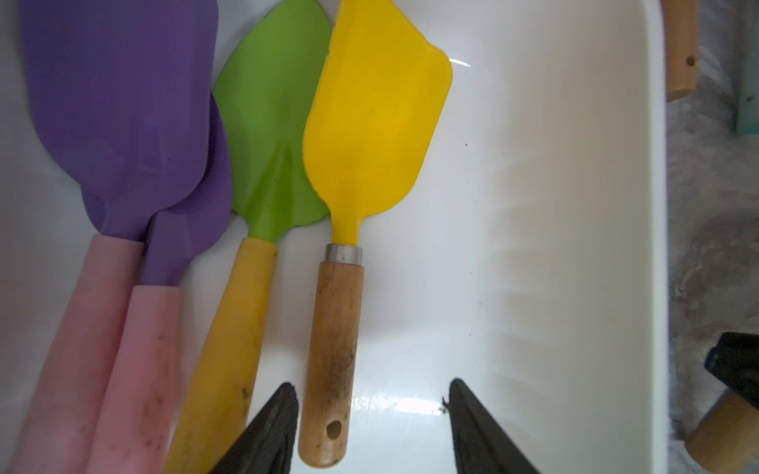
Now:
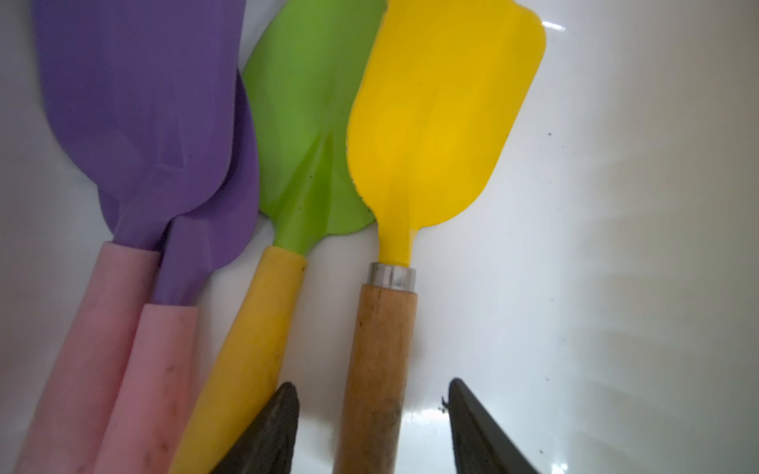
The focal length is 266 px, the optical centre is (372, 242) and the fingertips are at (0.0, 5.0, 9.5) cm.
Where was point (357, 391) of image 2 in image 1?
[319, 343]
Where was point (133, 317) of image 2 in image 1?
[124, 296]
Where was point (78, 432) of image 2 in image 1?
[81, 395]
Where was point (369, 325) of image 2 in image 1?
[326, 292]
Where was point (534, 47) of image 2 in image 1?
[444, 77]
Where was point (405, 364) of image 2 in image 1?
[356, 320]
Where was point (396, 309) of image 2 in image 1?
[347, 278]
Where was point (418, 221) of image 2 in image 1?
[363, 211]
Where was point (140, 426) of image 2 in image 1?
[138, 384]
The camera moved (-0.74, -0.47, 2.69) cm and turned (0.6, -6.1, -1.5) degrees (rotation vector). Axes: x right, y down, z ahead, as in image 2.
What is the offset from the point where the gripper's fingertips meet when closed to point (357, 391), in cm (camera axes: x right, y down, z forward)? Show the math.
Same point in image 1: (319, 343)
Lens distortion: small
Without the rotation = (319, 343) rotated by (-0.6, 6.1, 1.5) degrees = (345, 344)
Disparity in y = 344 - 391 = -47 px
Pixels from centre = 344 - 242 = 102 px
Depth = (focal length * move down - pixels from centre * move ahead) / disparity = (266 * (-0.47) - 102 * 2.69) / (-47) = (-125.02 - 274.38) / (-47) = -399.4 / (-47) = 8.5 cm
Right of the camera: about -0.5 cm
Down from the camera: about 4.5 cm
Offset = (right, down, depth) - fingertips = (-0.5, 4.5, 8.5) - (0.0, 5.0, 9.5) = (-0.5, -0.5, -1.0) cm
Between the fingers? yes
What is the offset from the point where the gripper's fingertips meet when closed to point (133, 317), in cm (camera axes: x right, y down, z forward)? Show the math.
Same point in image 1: (124, 296)
Lens distortion: small
Without the rotation = (124, 296) rotated by (-0.6, 6.1, 1.5) degrees = (171, 289)
Disparity in x = 171 - 133 = 38 px
Pixels from centre = 171 - 372 = -201 px
Depth = (focal length * move right - pixels from centre * move ahead) / disparity = (266 * (-0.74) - (-201) * 2.69) / 38 = (-196.84 - (-540.69)) / 38 = 343.85 / 38 = 9.0 cm
Right of the camera: about -8.2 cm
Down from the camera: about 2.4 cm
Offset = (right, down, depth) - fingertips = (-8.2, 2.4, 9.0) - (0.0, 5.0, 9.5) = (-8.2, -2.6, -0.5) cm
Between the fingers? no
